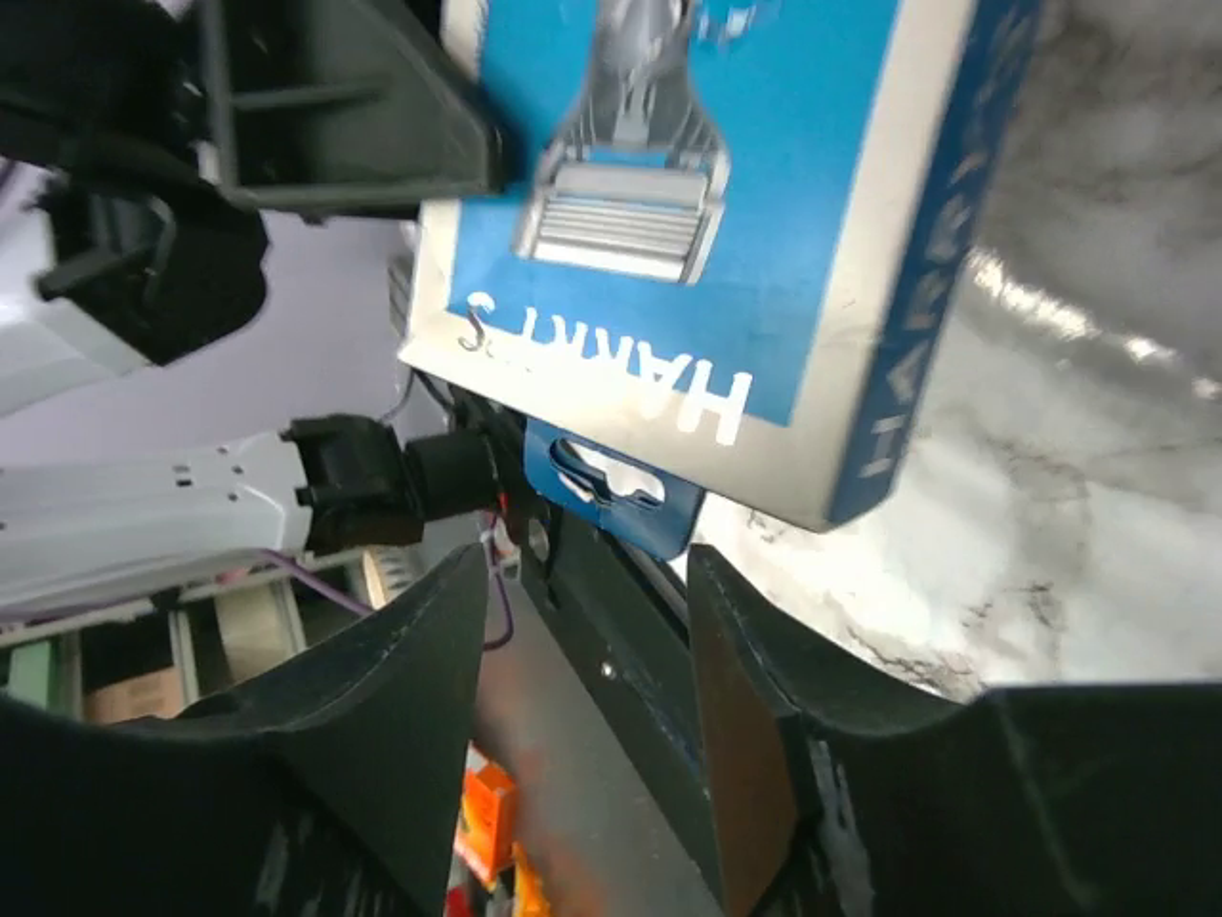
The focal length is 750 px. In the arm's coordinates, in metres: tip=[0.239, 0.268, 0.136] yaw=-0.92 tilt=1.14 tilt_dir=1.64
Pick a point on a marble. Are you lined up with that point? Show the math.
Marble: pixel (1041, 549)
Where the gripper would land if it went straight down: (664, 540)
Offset right in the picture ≈ 0.018 m
Offset up in the picture ≈ -0.023 m
Picture right, in the arm's axes = (cos(yaw), sin(yaw)) = (cos(-0.92), sin(-0.92)) = (0.606, -0.796)
Picture up, in the arm's axes = (-sin(yaw), cos(yaw)) = (0.796, 0.606)
Move = offset right × picture right + offset up × picture up = 0.018 × (0.606, -0.796) + (-0.023) × (0.796, 0.606) = (-0.007, -0.028) m
Goal = tip + move = (0.239, 0.268) + (-0.007, -0.028) = (0.232, 0.240) m
Distance to move = √((-0.007)² + (-0.028)²) = 0.029 m
Lined up (within 0.02 m)? 0.029 ≥ 0.02, so no
